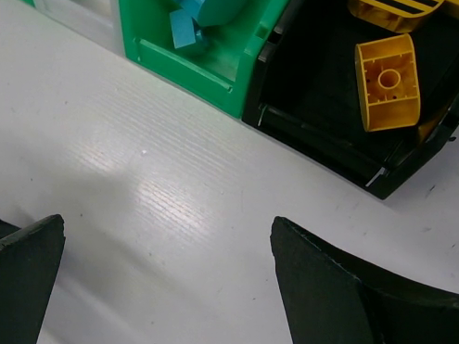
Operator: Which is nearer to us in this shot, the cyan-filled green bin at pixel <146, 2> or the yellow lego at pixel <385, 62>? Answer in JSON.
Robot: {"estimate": "yellow lego"}
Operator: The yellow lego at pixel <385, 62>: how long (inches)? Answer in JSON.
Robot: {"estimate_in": 2.4}
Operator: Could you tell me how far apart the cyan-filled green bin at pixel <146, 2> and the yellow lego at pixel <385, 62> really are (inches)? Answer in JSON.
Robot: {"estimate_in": 7.2}
